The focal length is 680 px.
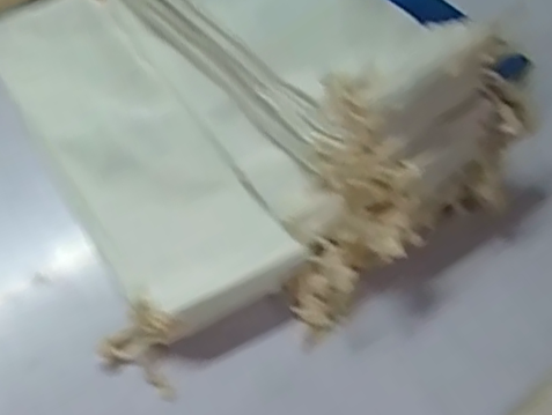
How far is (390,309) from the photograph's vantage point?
0.437 metres

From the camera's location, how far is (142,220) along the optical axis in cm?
43.9

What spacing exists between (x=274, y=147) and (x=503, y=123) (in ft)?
0.486

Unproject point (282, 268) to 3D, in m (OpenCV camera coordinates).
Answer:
(0.004, 0.038, 0.418)

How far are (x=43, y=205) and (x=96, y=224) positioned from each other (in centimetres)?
4.4

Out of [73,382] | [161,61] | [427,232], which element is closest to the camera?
[73,382]

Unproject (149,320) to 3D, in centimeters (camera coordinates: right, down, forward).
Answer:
(-7.4, 6.6, 39.5)

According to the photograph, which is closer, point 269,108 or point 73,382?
point 73,382

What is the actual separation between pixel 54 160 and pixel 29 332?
126 millimetres

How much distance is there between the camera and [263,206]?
0.453 m

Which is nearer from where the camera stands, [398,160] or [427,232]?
[398,160]

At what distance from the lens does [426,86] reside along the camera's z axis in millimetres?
388

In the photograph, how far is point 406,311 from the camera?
0.441m

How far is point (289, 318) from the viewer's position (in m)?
0.421

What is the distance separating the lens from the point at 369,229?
16.15 inches

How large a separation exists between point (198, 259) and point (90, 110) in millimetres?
148

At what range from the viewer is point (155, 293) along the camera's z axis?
41.7 cm

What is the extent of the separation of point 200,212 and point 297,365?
0.114m

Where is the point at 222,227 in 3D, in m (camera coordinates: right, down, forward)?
(-0.034, 0.013, 0.432)

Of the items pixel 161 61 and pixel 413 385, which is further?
pixel 161 61

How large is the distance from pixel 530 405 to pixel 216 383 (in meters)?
0.187

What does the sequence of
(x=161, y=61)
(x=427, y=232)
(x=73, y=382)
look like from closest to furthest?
(x=73, y=382) → (x=427, y=232) → (x=161, y=61)

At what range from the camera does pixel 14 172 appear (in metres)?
0.465
